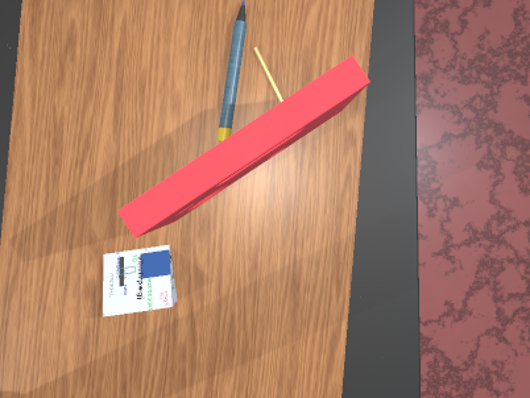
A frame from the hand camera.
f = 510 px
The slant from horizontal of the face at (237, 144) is 0 deg.
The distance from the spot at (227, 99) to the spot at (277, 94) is 5.2 centimeters.
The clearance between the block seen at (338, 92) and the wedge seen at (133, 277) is 2.5 centimeters.
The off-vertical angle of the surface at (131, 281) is 65 deg.
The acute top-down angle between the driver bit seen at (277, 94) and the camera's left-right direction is 64 deg.
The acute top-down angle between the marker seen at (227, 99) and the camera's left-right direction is 82 deg.
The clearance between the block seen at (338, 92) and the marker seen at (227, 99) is 1.3 centimeters.
